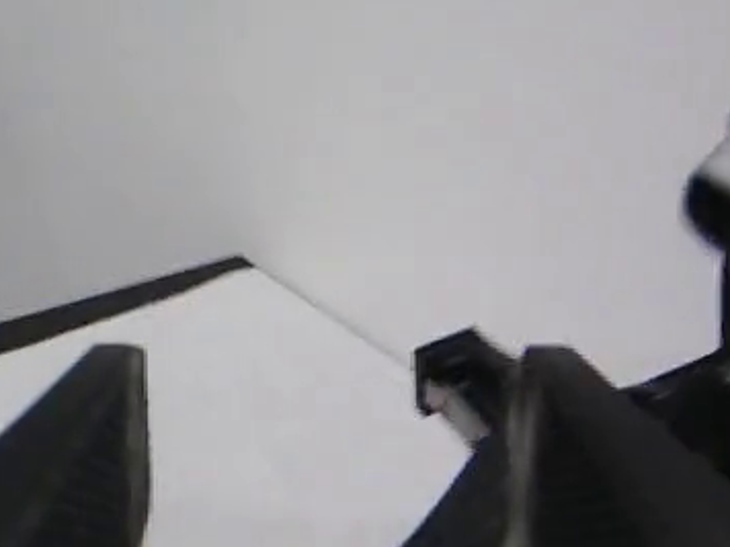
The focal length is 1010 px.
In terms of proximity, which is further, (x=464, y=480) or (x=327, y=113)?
(x=327, y=113)

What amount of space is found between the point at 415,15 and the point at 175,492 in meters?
0.426

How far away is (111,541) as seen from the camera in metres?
0.106

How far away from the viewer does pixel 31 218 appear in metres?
1.163

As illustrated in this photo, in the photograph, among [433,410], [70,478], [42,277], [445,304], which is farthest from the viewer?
[42,277]

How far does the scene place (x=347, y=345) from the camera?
0.970 m

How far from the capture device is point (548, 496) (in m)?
0.109

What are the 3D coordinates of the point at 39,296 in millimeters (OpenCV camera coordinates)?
(-381, 26, 1186)

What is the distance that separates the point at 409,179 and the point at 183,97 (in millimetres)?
264

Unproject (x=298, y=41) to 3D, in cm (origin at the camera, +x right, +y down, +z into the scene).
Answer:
(-6.1, -21.2, 91.0)

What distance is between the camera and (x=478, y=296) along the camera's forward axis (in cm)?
88.3

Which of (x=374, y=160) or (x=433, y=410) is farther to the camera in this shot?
(x=374, y=160)

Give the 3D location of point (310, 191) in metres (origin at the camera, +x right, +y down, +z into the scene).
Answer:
(-0.051, -0.077, 0.948)

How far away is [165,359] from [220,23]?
0.334 m

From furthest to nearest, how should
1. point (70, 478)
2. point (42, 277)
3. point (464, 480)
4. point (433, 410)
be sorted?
point (42, 277) → point (433, 410) → point (464, 480) → point (70, 478)

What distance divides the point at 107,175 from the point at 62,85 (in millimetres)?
114

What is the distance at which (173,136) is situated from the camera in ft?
3.344

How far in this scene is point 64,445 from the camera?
0.302 ft

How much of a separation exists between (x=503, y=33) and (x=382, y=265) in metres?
0.242

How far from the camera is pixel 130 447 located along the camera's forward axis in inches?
4.40

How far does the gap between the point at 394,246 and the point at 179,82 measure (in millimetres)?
283

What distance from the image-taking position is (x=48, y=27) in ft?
3.521

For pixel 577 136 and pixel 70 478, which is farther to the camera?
pixel 577 136
